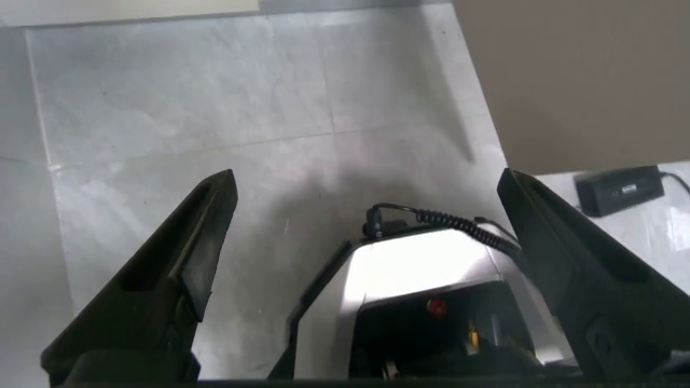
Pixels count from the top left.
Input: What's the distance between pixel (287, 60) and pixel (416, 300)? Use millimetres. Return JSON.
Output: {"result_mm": 538}
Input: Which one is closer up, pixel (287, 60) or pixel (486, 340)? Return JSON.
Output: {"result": "pixel (486, 340)"}
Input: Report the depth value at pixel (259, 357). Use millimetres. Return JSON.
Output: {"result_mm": 760}
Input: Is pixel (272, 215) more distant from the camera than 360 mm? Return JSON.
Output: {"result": true}
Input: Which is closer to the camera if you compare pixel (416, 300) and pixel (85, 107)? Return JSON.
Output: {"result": "pixel (416, 300)"}
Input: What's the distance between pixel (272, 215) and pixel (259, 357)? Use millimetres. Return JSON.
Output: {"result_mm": 314}
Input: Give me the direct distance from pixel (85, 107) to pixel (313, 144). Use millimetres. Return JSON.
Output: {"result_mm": 439}
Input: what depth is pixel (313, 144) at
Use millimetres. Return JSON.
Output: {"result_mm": 754}
